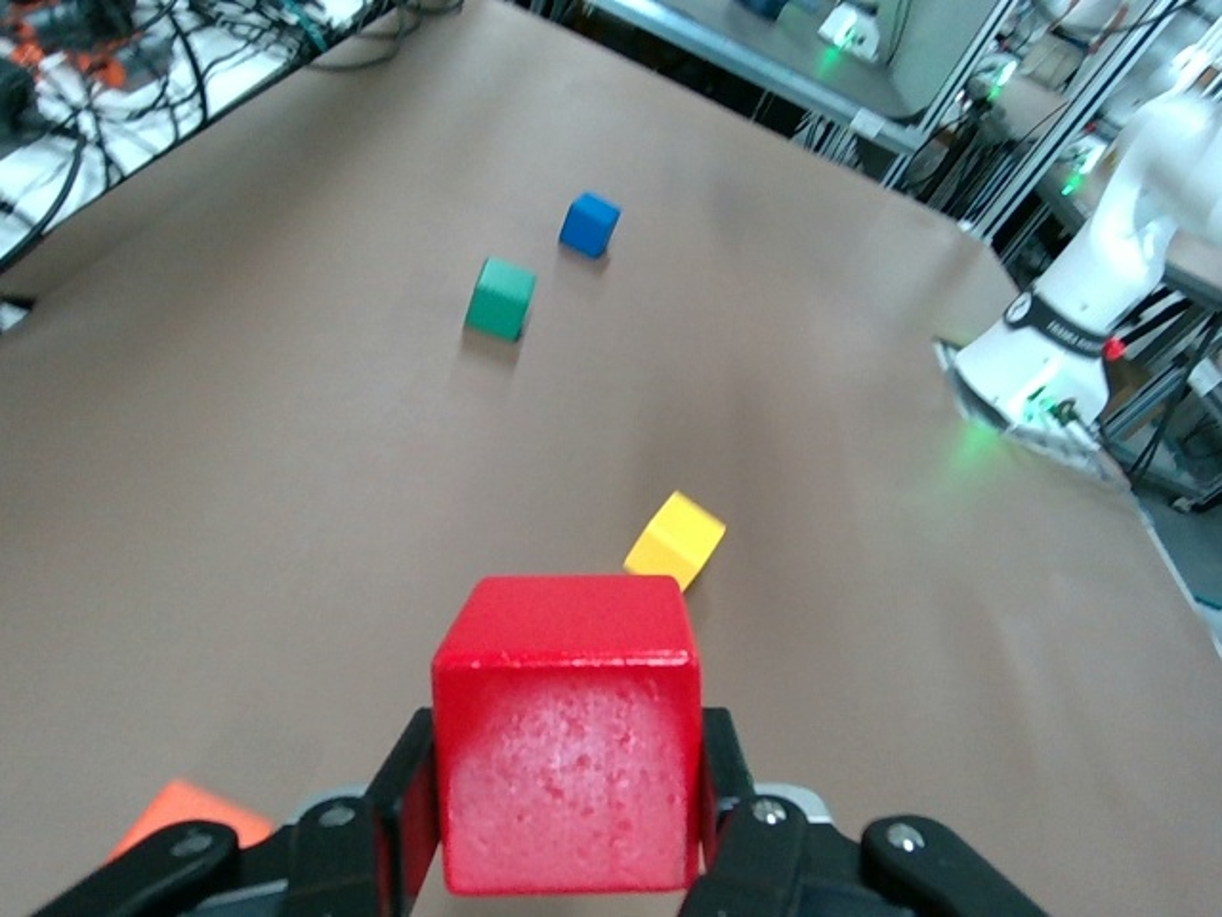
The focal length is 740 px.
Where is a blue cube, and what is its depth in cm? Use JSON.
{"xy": [592, 218], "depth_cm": 83.0}
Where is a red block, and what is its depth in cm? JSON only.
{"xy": [566, 677], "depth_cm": 13.4}
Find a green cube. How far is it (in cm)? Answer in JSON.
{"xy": [499, 306], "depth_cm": 67.6}
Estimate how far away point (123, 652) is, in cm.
39.3
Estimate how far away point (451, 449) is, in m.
0.582
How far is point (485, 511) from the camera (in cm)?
55.4
